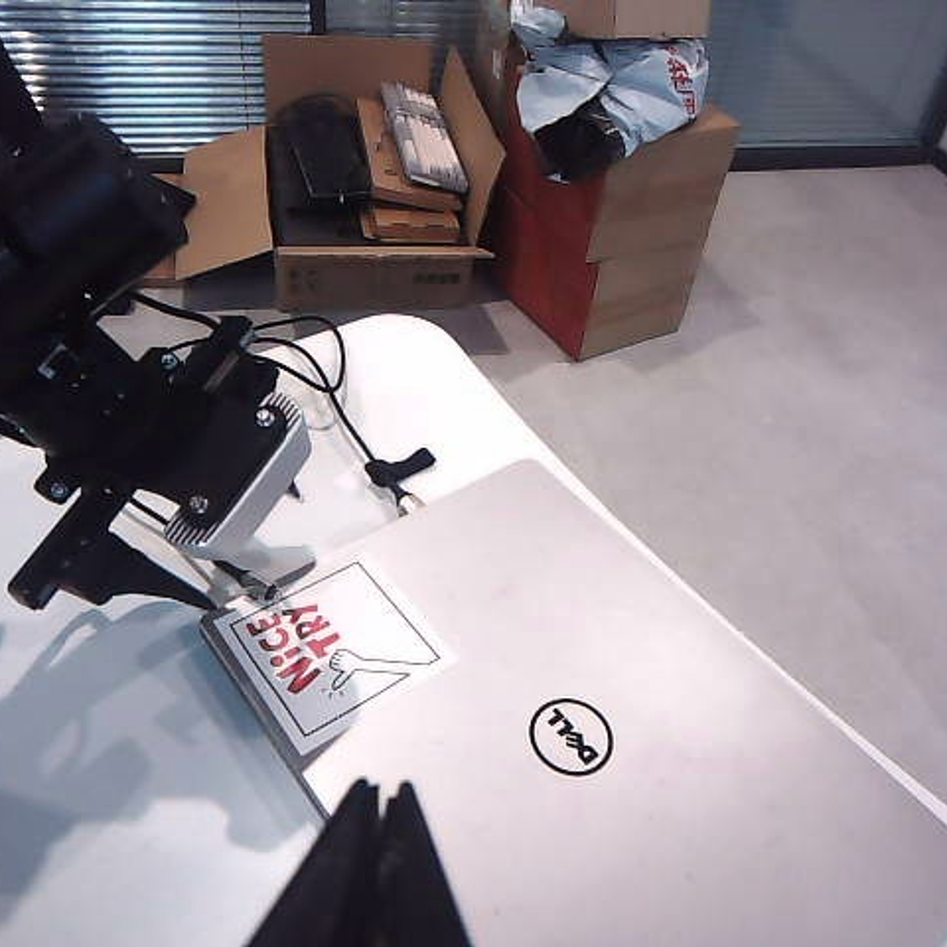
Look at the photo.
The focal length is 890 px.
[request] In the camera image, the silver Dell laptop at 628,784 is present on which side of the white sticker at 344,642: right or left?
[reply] right
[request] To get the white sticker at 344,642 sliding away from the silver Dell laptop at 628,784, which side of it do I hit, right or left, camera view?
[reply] right
